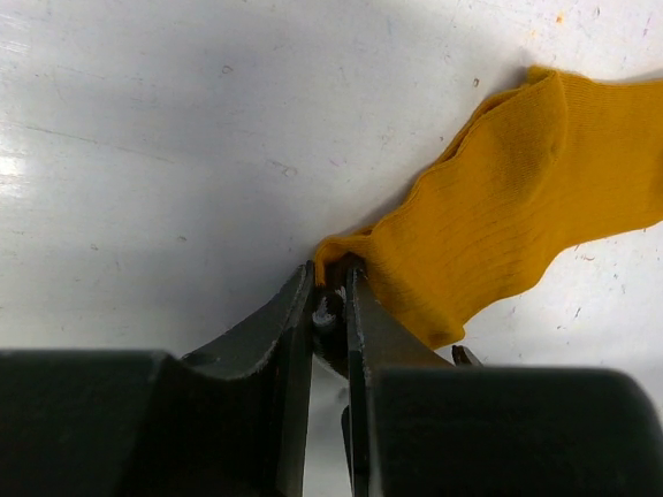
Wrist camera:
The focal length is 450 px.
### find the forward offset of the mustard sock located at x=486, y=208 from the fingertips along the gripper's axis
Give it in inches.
1.5 inches ahead.

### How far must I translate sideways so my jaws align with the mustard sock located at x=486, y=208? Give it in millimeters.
For the mustard sock located at x=486, y=208: 59 millimeters right.

